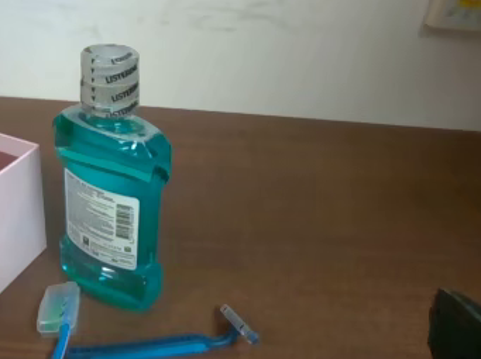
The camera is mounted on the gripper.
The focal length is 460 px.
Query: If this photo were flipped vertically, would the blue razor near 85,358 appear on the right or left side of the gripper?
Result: left
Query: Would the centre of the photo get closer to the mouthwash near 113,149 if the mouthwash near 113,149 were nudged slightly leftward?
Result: no
